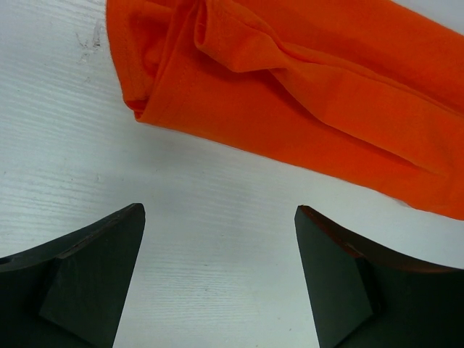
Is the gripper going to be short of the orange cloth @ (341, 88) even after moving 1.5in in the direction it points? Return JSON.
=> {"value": true}
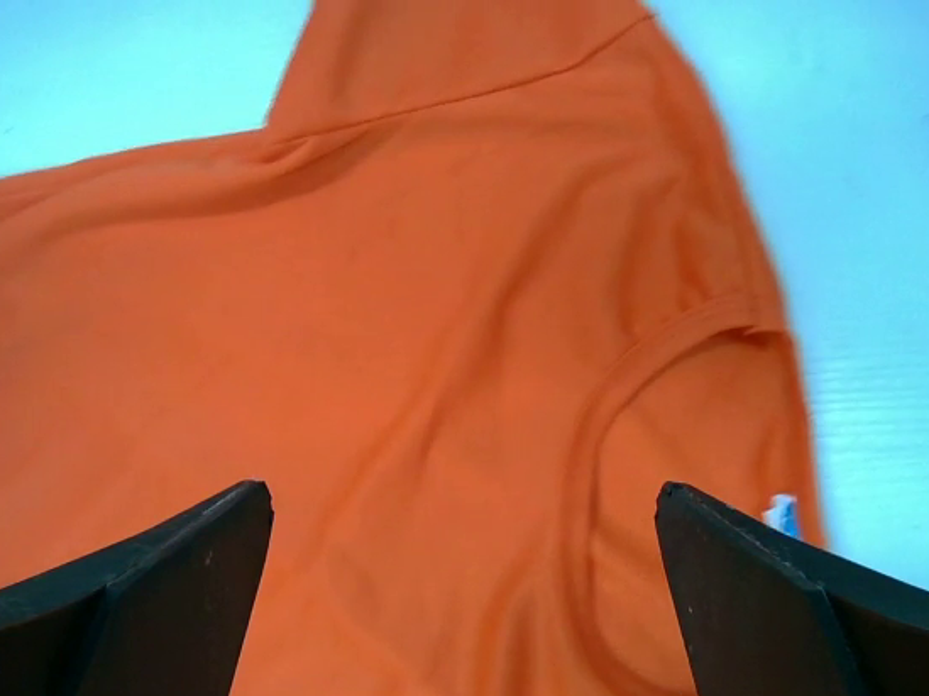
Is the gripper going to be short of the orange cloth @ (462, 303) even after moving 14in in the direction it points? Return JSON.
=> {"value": false}
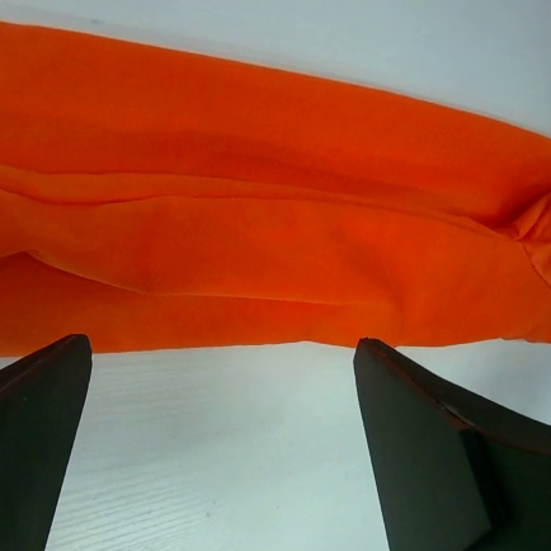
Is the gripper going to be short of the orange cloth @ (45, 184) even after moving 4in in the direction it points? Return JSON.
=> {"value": false}
